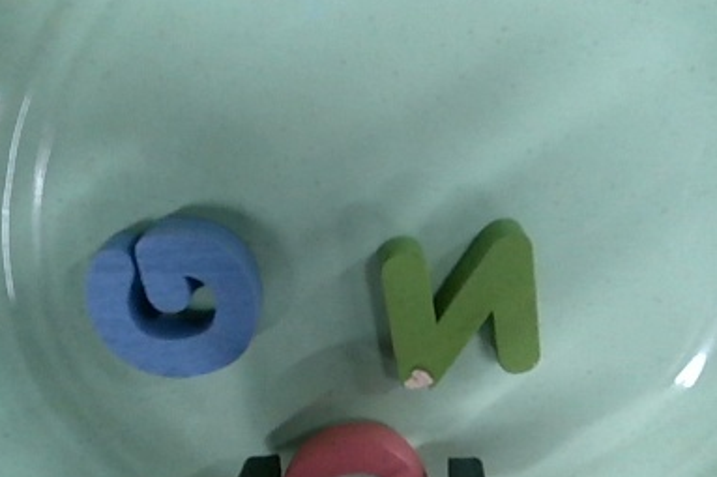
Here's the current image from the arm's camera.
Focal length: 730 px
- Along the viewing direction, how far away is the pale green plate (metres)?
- 0.126 m
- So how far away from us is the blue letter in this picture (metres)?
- 0.133 m
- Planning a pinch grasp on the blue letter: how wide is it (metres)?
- 0.032 m
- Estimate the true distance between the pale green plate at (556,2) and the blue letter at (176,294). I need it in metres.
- 0.086 m
